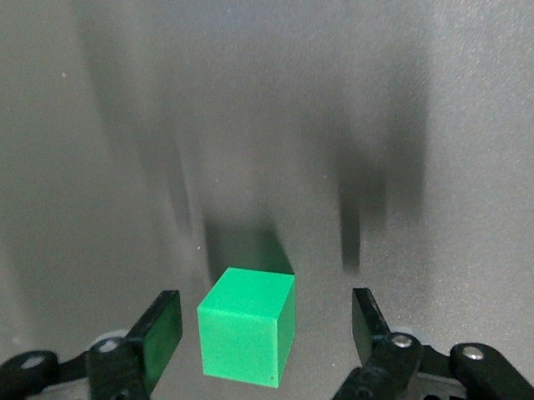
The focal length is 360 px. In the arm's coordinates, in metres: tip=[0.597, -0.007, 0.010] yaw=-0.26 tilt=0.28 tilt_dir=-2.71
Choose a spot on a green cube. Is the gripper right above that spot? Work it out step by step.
Green cube: at (246, 314)
Going straight down, the gripper lands at: (267, 317)
Gap right in the image ≈ -0.003 m
Gap up in the image ≈ 0.015 m
Image right, in the arm's axes = (cos(yaw), sin(yaw)) = (cos(-0.26), sin(-0.26)) = (0.966, -0.257)
Image up, in the arm's axes = (-sin(yaw), cos(yaw)) = (0.257, 0.966)
Move = gap right × image right + gap up × image up = -0.003 × (0.966, -0.257) + 0.015 × (0.257, 0.966) = (0.001, 0.015) m
Goal = tip + move = (0.597, -0.007) + (0.001, 0.015) = (0.598, 0.008) m
Length of the move = √(0.001² + 0.015²) = 0.015 m
Lined up (within 0.02 m)? 0.015 < 0.02, so yes
